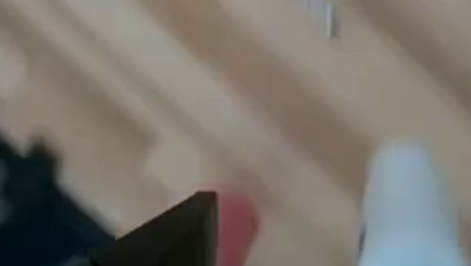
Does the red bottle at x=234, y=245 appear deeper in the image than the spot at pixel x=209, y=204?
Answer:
Yes.
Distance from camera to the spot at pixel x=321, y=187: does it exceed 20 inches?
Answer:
No.
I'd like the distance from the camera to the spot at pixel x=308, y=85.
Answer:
13.3 inches.
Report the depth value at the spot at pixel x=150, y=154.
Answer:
15.0 inches.
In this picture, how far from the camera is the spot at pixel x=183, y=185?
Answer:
15.0 inches.
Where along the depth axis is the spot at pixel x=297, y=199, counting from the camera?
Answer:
14.2 inches.
